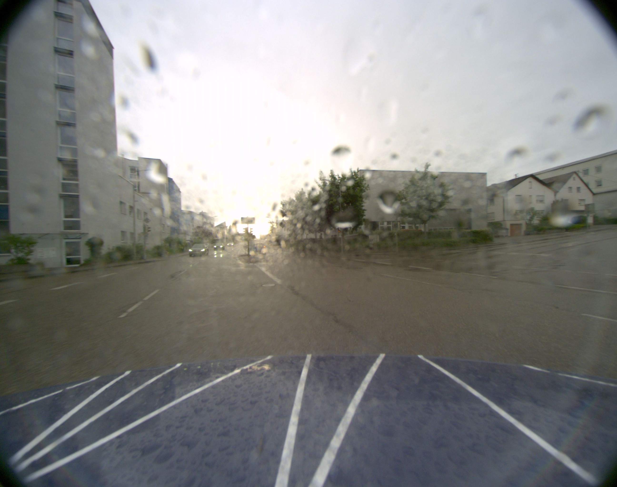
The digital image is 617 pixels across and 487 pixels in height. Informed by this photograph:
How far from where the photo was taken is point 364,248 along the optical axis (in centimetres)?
2479

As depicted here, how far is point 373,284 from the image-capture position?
8405mm

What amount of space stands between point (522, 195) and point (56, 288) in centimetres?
5865

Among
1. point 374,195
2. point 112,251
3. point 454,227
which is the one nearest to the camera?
point 112,251

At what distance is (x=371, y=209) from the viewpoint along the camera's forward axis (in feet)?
110

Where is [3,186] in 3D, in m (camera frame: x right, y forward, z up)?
(-22.75, 16.09, 4.39)

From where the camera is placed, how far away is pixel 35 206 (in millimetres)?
15891

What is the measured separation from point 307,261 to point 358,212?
1275 centimetres

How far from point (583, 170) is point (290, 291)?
85895 millimetres

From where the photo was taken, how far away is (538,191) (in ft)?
132

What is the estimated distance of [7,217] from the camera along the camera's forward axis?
15.4m

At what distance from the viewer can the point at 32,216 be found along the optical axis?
1585cm

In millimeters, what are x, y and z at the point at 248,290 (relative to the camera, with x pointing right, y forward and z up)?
(-2124, 7569, -1570)

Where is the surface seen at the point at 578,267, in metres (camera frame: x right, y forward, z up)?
(13.51, 10.90, -1.07)

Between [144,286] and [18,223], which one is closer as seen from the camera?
[144,286]

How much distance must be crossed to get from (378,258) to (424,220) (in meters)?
9.12

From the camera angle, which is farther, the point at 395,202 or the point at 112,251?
the point at 395,202

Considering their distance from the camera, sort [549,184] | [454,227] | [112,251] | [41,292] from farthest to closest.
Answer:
[549,184] → [454,227] → [112,251] → [41,292]

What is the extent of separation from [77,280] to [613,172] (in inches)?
3600

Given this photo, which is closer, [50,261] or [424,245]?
[50,261]

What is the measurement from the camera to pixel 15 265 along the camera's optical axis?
12677 millimetres

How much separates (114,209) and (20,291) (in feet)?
53.1

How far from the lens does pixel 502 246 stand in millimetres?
22289
